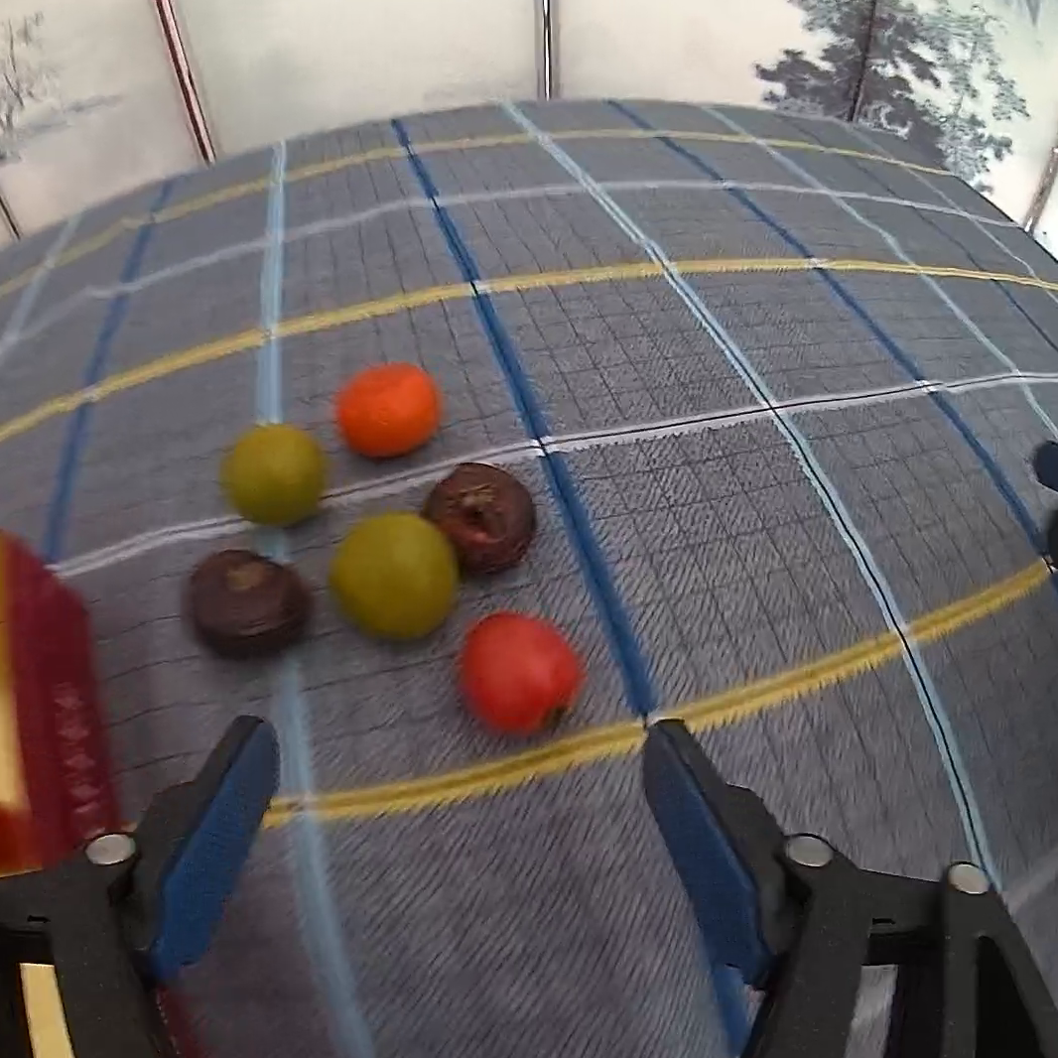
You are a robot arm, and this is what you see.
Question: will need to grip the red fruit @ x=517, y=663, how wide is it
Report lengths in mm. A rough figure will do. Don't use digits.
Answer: thirty-two millimetres

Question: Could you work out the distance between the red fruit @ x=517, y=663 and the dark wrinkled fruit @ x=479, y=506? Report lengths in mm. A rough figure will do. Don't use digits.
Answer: fifty-four millimetres

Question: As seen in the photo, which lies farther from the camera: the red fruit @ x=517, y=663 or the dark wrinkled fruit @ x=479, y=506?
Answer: the dark wrinkled fruit

